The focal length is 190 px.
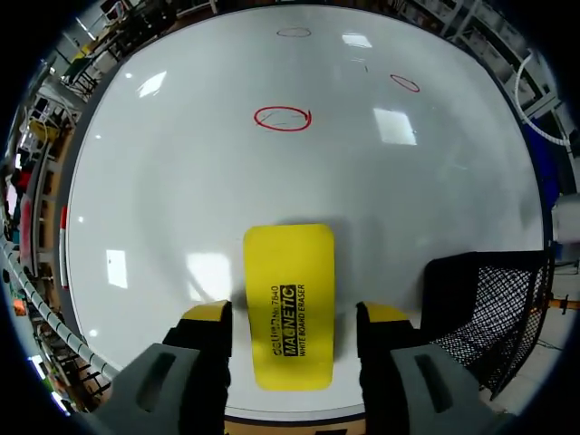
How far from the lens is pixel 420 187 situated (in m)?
0.130

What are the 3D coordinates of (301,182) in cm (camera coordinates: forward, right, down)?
(13.1, 0.5, -2.7)

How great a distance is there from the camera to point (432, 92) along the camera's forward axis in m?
0.143

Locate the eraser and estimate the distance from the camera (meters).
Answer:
[289,304], 0.096 meters

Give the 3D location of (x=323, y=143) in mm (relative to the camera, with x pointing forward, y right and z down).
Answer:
(134, 21, -59)

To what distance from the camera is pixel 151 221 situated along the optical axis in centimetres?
12.9

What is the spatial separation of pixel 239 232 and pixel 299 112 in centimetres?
10.5

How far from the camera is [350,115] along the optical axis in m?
0.137

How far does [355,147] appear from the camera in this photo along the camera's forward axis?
0.134 meters

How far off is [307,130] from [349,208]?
0.068 m

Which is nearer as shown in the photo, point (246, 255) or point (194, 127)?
point (246, 255)

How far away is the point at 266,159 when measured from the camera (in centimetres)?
13.3

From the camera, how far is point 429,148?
0.134 metres

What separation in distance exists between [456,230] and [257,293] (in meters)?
0.169

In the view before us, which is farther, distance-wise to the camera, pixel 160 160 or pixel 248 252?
pixel 160 160

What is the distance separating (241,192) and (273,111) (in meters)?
0.073

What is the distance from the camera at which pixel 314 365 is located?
0.297 ft

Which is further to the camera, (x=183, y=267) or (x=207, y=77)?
(x=207, y=77)
